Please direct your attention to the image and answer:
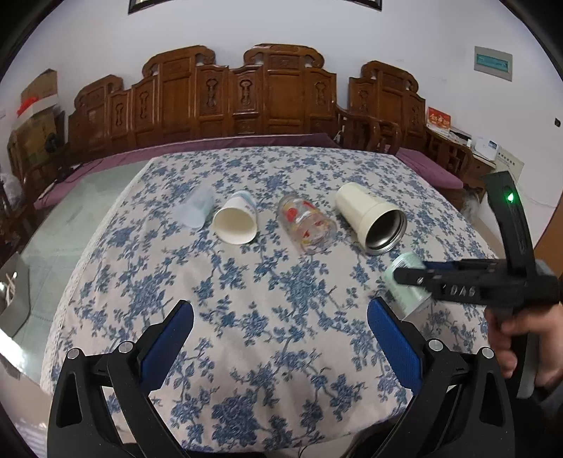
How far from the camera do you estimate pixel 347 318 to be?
264mm

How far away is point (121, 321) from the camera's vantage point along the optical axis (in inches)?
8.97

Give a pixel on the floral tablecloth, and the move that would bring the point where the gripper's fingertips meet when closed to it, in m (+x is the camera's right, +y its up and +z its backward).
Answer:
[267,282], offset (-0.019, -0.026, -0.174)

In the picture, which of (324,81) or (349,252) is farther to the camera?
(324,81)

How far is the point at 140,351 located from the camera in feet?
0.212

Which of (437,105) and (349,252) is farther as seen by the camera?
(437,105)

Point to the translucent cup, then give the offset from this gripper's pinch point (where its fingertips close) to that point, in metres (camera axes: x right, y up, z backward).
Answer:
[197,208], offset (-0.148, 0.090, -0.229)

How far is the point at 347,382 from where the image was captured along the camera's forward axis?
0.198 meters

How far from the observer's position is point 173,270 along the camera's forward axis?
0.306 meters

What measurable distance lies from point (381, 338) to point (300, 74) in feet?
4.979

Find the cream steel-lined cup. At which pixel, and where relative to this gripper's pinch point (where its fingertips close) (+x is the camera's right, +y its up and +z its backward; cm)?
(369, 218), offset (13.6, 6.6, -18.1)

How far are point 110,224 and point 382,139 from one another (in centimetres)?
117.6

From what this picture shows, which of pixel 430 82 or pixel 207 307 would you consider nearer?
pixel 207 307

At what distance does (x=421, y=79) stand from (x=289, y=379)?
204.2 cm

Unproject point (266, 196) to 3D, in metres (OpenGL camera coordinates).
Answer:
(-0.032, 0.095, -0.475)

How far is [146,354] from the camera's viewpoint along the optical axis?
64 mm

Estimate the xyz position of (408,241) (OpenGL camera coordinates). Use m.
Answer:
(0.259, -0.004, -0.386)

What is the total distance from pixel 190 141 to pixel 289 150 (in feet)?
2.640

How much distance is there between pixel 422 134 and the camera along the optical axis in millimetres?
1319

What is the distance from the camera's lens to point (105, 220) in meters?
0.393
